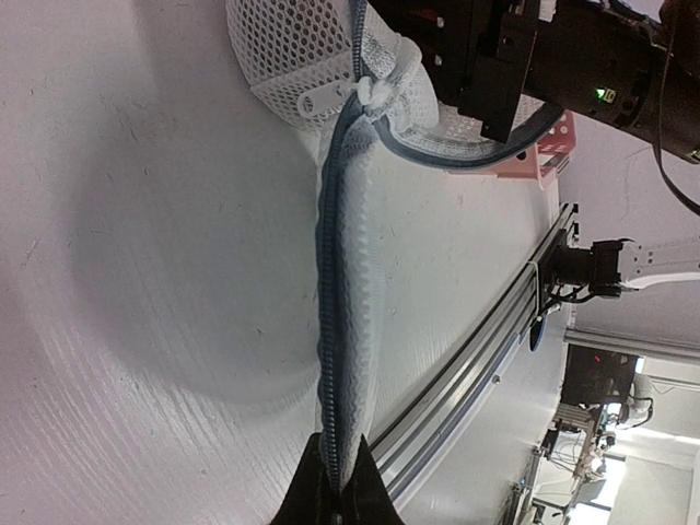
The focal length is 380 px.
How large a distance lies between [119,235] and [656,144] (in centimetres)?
23.9

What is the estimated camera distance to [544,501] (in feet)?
7.166

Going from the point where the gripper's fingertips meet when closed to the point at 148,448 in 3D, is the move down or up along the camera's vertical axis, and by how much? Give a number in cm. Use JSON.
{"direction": "down", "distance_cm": 3.5}

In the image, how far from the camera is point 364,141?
83 mm

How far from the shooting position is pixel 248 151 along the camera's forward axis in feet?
0.554

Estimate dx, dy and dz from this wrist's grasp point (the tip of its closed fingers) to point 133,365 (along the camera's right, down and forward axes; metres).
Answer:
(-0.086, -0.007, 0.043)

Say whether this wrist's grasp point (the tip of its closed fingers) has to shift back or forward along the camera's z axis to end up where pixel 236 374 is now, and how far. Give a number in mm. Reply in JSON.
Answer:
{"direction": "forward", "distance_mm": 81}

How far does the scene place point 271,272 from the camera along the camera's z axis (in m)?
0.185

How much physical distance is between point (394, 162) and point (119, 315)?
0.194m

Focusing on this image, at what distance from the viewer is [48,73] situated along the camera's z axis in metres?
0.099

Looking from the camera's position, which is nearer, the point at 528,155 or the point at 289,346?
the point at 289,346

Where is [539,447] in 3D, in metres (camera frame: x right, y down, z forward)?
(0.494, 0.474, 0.755)

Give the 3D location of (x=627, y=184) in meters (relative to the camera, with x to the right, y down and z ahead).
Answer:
(0.555, -0.141, 0.568)

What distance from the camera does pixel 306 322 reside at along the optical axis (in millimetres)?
205

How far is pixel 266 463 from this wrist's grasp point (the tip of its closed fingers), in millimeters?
124

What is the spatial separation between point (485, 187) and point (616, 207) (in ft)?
1.525

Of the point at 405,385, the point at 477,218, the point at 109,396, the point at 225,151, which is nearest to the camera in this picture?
the point at 109,396

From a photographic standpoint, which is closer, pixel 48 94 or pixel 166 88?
pixel 48 94

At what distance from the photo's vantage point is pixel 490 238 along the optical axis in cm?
38.4

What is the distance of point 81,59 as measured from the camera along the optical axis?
4.22 inches

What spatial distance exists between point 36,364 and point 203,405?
81 millimetres

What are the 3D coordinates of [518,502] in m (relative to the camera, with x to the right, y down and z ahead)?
(0.398, 0.549, 0.644)

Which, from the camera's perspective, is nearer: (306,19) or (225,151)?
(306,19)

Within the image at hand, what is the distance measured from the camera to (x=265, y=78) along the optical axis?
0.152 metres

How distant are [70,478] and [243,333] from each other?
11.1 centimetres

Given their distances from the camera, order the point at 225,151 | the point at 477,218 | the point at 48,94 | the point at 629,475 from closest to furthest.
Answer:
the point at 48,94 → the point at 225,151 → the point at 477,218 → the point at 629,475

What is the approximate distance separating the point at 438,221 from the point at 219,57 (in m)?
0.210
